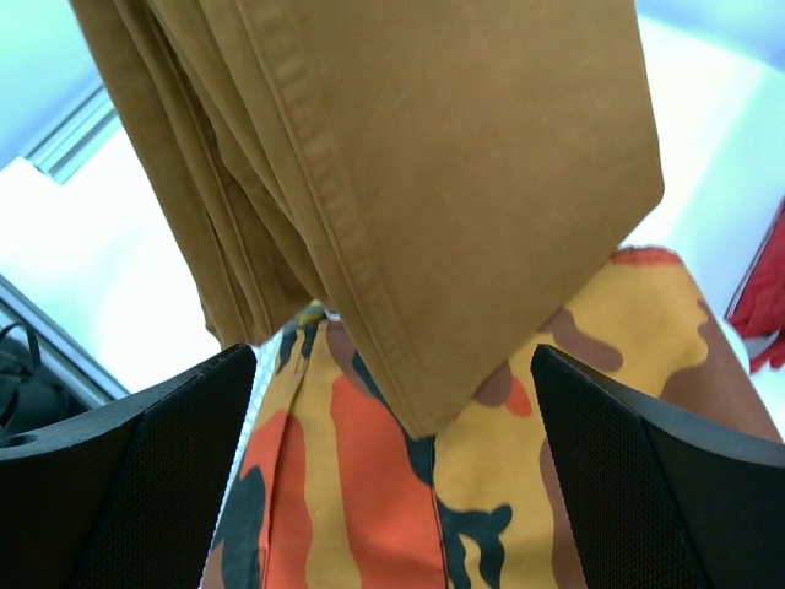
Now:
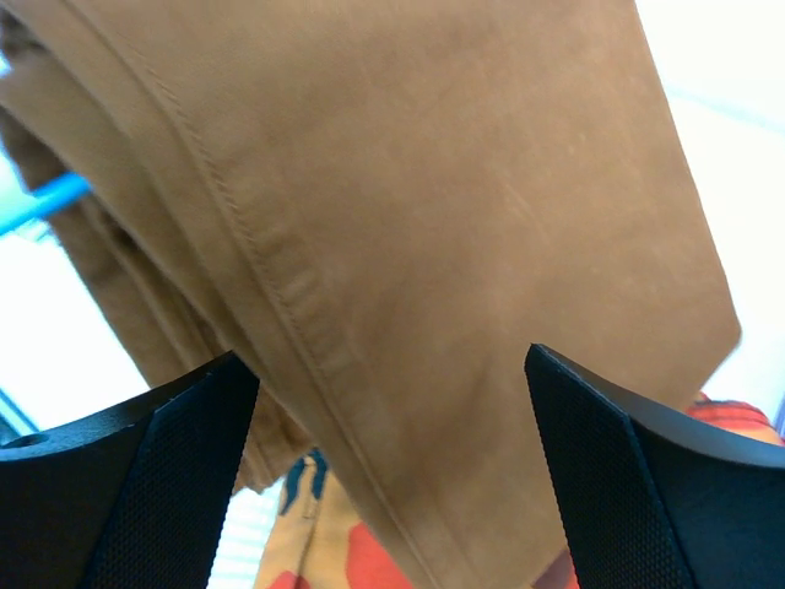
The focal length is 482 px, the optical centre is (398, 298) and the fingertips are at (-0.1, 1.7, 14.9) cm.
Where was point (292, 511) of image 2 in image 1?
[285, 370]
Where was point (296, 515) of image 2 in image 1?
[288, 373]
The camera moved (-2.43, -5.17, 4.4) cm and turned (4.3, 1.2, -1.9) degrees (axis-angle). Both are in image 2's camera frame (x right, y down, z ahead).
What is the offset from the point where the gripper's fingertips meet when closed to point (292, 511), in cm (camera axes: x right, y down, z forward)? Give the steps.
Same point in image 1: (285, 370)
Lens distortion: small
With the camera's turn undone = (285, 370) rotated by (-4.3, -1.2, 1.9) degrees = (270, 404)
Shift in y = 404 - 511 = -107 px
Pixels from centre = 404 - 298 = 106 px
Depth = (focal length · move down - pixels from centre · move ahead) / shift = (482 · (-5.17) - 106 · 4.4) / (-107) = (-2491.94 - 466.4) / (-107) = -2958.34 / (-107) = 27.6 cm
Right of the camera ≈ -6.1 cm
Down from the camera ≈ 12.4 cm
From the fingertips = (right, down, depth) - fingertips = (-6.1, 12.4, 27.6) - (-0.1, 1.7, 14.9) = (-6.0, 10.7, 12.7) cm
Between the fingers? no
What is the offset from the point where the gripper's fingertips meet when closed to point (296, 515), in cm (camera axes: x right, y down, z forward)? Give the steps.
Same point in image 1: (288, 373)
Lens distortion: small
With the camera's turn undone = (288, 373) rotated by (-4.3, -1.2, 1.9) degrees = (273, 407)
Shift in y = 407 - 515 = -108 px
Pixels from centre = 407 - 298 = 109 px
Depth = (focal length · move down - pixels from centre · move ahead) / shift = (482 · (-5.17) - 109 · 4.4) / (-108) = (-2491.94 - 479.6) / (-108) = -2971.54 / (-108) = 27.5 cm
Right of the camera = (x - centre x) · depth / focal length = (296 - 398) · 27.5 / 482 = -5.8 cm
Down from the camera = (y - centre y) · depth / focal length = (515 - 298) · 27.5 / 482 = 12.4 cm
From the fingertips = (right, down, depth) - fingertips = (-5.8, 12.4, 27.5) - (-0.1, 1.7, 14.9) = (-5.7, 10.7, 12.6) cm
Between the fingers? no
